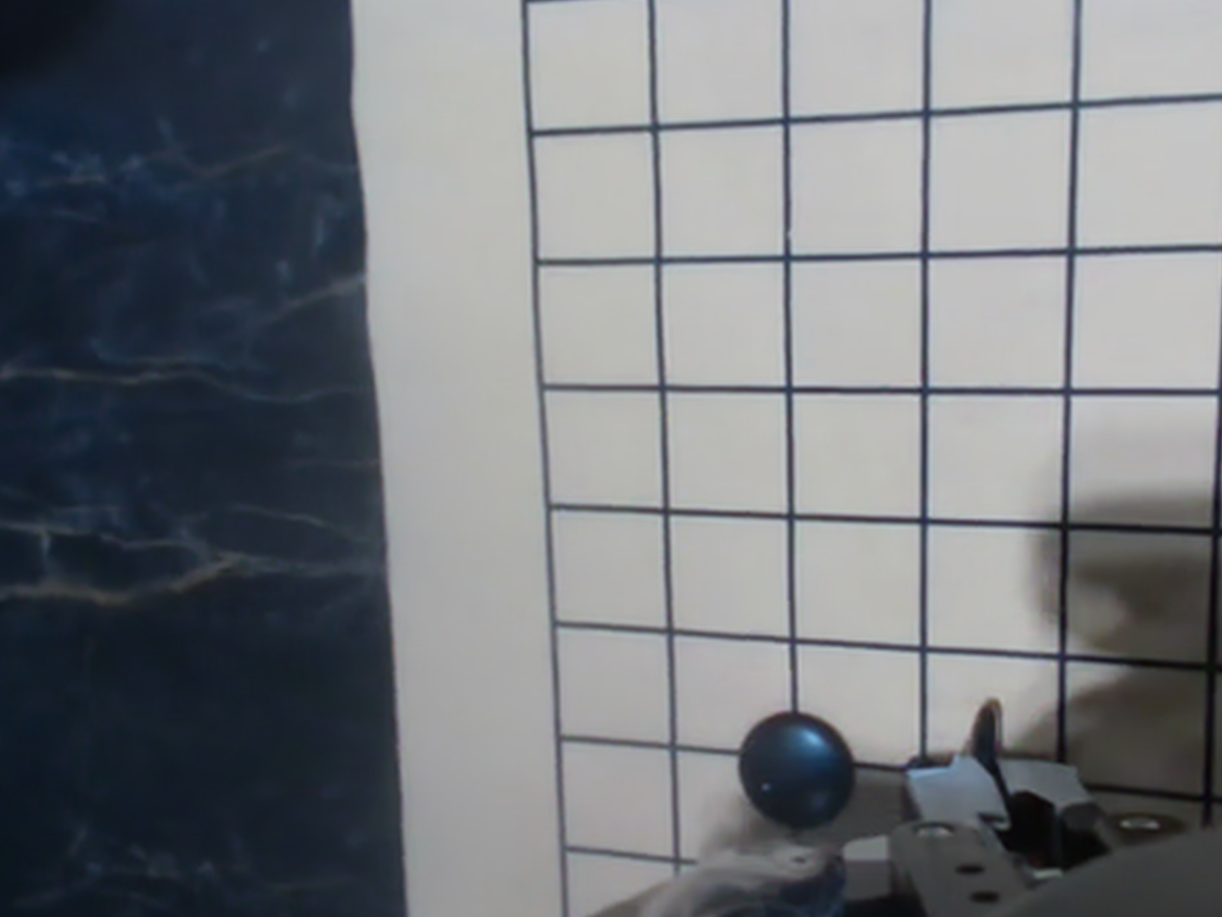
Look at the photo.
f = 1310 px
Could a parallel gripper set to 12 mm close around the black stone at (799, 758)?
no
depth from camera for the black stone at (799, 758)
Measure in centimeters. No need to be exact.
24 cm
